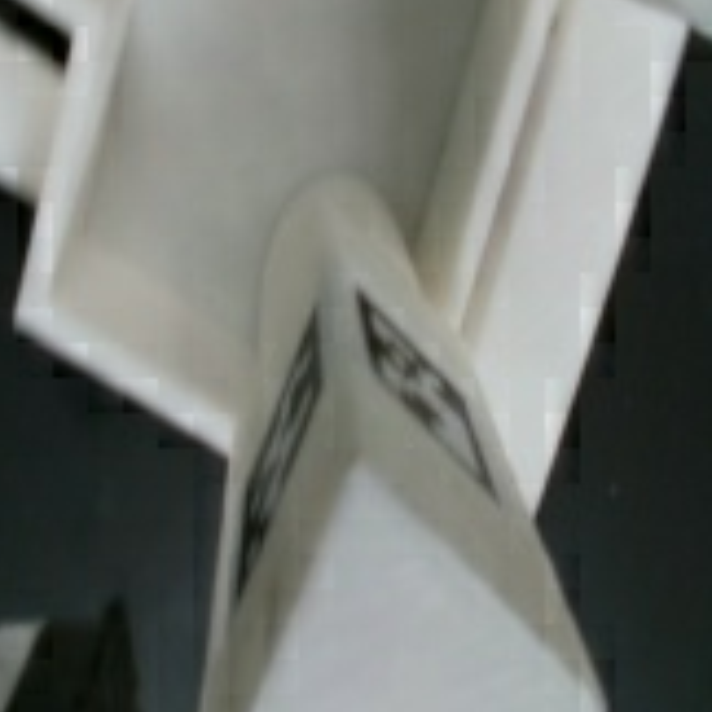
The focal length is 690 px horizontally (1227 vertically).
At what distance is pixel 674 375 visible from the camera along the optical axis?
0.166 metres

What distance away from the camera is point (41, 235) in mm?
116

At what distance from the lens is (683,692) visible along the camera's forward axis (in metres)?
0.186

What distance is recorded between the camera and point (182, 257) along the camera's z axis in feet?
0.473

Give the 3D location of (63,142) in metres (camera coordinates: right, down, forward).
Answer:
(-0.047, -0.019, 0.113)

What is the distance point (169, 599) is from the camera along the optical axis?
6.41 inches

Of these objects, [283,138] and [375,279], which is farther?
[283,138]

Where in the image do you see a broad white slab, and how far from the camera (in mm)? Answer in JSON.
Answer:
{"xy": [252, 81], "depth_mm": 139}

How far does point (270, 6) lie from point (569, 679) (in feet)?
0.314

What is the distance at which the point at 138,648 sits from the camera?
16.5cm

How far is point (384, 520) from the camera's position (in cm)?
6.3

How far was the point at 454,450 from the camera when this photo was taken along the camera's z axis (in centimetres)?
8.5

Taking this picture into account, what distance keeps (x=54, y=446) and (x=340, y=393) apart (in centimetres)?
10.0

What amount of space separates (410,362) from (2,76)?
7.7cm

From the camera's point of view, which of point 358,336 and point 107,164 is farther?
point 107,164

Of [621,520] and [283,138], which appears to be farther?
[621,520]

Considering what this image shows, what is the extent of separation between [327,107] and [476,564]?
0.282ft

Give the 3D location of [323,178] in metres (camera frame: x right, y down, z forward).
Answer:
(-0.007, -0.021, 0.144)
